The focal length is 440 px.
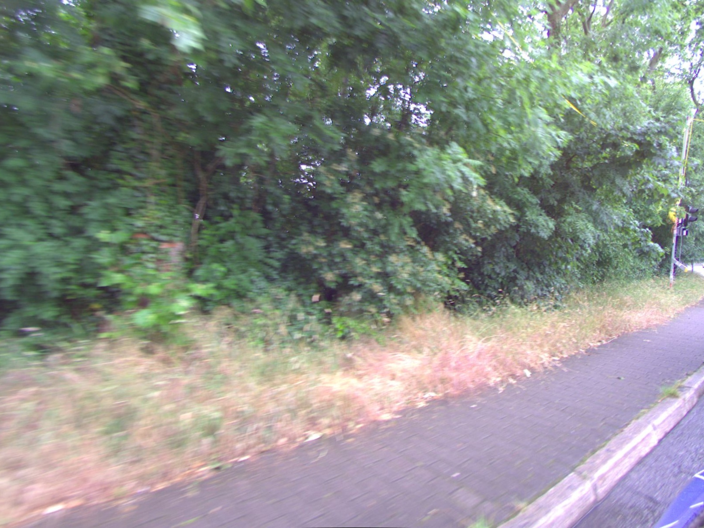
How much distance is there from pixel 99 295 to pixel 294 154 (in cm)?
288

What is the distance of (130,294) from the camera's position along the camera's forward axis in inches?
149

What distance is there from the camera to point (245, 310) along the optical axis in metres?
4.68

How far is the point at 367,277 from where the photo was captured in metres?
4.91

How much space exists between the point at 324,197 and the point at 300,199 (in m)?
0.34

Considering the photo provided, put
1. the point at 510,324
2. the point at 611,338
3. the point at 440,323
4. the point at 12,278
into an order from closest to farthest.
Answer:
1. the point at 12,278
2. the point at 510,324
3. the point at 440,323
4. the point at 611,338

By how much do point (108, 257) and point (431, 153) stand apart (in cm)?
307

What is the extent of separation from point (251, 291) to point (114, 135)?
6.45ft

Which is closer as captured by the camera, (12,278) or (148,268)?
(12,278)

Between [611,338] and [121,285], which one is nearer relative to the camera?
[121,285]

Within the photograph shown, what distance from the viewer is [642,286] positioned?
12109mm

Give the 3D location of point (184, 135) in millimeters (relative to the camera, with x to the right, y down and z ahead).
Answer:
(-1568, -1161, 4099)

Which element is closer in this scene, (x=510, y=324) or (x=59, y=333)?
(x=59, y=333)

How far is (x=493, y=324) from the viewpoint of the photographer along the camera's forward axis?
654 cm

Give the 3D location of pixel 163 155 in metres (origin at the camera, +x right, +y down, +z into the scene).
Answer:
(-1.89, -1.04, 4.40)

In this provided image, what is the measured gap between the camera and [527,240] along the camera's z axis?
9.22 meters

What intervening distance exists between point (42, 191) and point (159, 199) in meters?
0.95

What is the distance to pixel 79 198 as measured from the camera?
4.08m

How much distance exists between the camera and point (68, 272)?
372 cm

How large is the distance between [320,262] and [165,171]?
1.89 meters

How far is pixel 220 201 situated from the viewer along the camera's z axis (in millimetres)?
4771

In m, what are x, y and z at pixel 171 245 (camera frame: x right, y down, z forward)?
(-1.83, -0.18, 4.45)

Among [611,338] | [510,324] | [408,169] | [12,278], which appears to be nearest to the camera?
[12,278]
